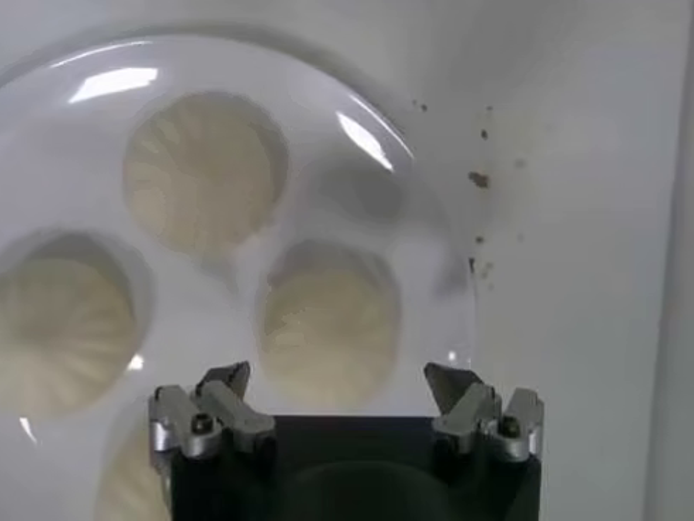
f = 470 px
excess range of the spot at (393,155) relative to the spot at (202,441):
14 centimetres.
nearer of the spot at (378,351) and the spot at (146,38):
The spot at (146,38).
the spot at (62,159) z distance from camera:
24 centimetres.
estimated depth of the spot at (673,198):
34 centimetres.
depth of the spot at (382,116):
27 centimetres.
